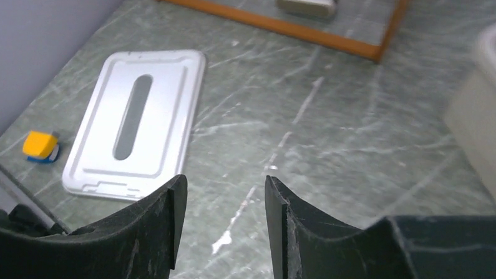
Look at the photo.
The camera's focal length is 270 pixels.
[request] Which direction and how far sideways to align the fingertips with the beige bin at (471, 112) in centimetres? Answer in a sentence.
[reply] The side offset from the fingertips to the beige bin at (471, 112) works out to 27.7cm right.
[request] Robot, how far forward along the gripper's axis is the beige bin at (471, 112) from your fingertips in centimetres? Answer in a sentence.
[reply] Along the gripper's pointing direction, the beige bin at (471, 112) lies ahead of the fingertips by 15.1cm.
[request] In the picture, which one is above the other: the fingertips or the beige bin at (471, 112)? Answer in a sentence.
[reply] In the picture, the beige bin at (471, 112) is above the fingertips.
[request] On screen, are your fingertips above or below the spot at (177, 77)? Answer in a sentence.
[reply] In the photo, the fingertips are below the spot at (177, 77).
